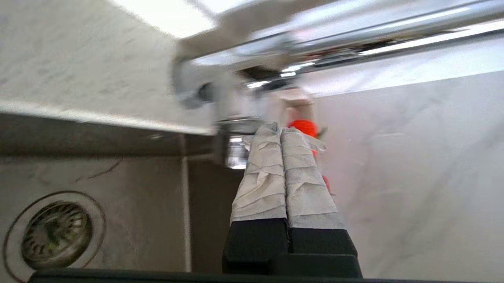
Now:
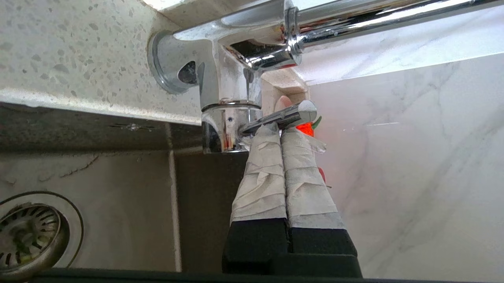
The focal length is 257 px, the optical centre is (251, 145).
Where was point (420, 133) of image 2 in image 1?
[421, 144]
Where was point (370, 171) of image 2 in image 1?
[373, 180]
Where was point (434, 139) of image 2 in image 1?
[435, 151]
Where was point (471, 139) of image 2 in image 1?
[471, 152]
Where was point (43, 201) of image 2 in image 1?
[72, 199]
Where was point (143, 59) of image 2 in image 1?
[167, 80]
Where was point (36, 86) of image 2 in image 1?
[88, 107]
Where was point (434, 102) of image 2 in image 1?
[434, 116]
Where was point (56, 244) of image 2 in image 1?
[81, 238]
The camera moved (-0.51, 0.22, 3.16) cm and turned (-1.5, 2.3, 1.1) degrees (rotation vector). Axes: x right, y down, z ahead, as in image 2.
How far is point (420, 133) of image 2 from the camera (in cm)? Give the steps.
In image 1: (421, 144)
Lens distortion: small
With the camera's turn undone = (421, 144) rotated by (1.5, -2.3, -1.1) degrees = (407, 134)
Disparity in x = 407 - 420 = -13 px
Pixels from centre = 407 - 251 = 156 px
Depth = (focal length × move right - pixels from centre × move ahead) / disparity = (257 × (-0.51) - 156 × 3.16) / (-13) = (-131.07 - 492.96) / (-13) = -624.03 / (-13) = 48.0 cm
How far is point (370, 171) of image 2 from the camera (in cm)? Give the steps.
In image 1: (373, 180)
Lens distortion: small
With the camera's turn undone = (373, 180) rotated by (1.5, -2.3, -1.1) degrees = (361, 170)
Disparity in x = 361 - 370 = -9 px, too small to triangulate
Estimated depth ≈ 51.4 cm
